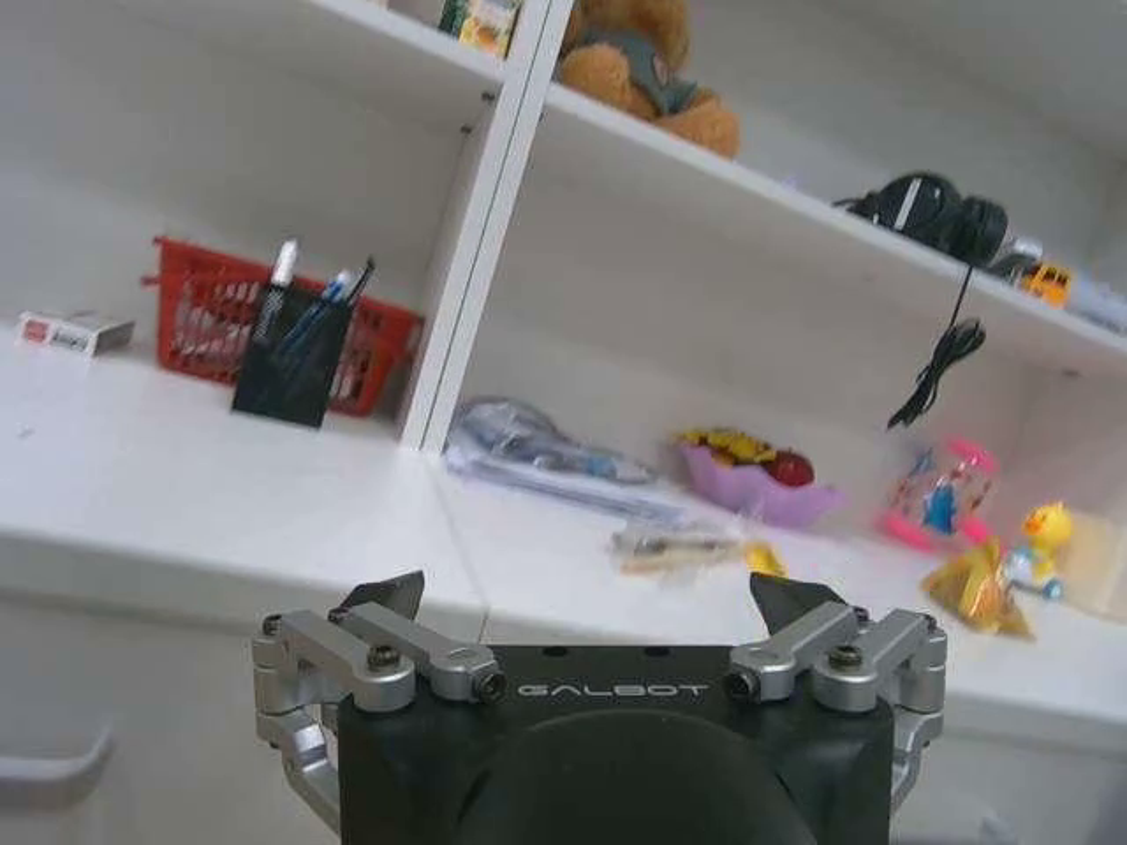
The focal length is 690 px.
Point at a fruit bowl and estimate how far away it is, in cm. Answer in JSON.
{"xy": [745, 492], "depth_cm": 80.7}
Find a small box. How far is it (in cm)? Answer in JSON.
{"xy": [88, 333], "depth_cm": 59.1}
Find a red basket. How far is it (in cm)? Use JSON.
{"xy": [208, 289], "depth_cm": 61.0}
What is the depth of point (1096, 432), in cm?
103.0
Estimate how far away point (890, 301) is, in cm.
97.8
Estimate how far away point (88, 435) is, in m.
0.383
